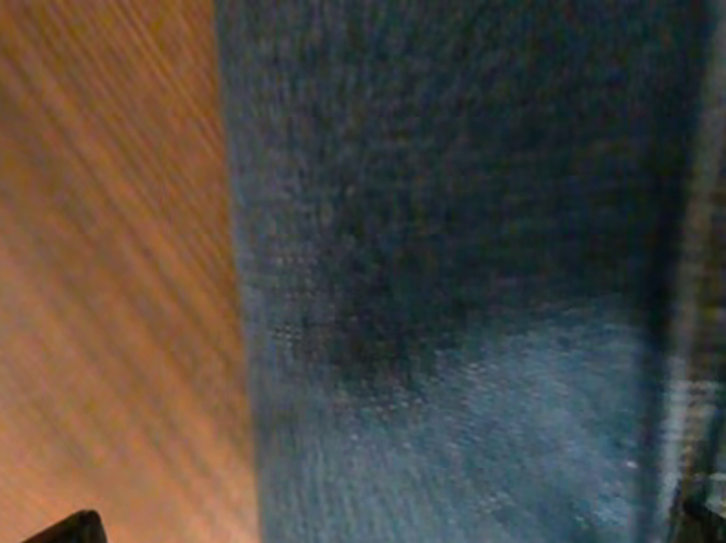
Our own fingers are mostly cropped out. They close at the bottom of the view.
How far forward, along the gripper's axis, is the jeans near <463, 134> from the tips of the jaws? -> Estimated 44 millimetres.
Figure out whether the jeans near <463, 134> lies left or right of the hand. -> right
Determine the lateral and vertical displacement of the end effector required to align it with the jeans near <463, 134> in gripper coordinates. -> It's 14 millimetres to the right and 56 millimetres up in the gripper's frame.
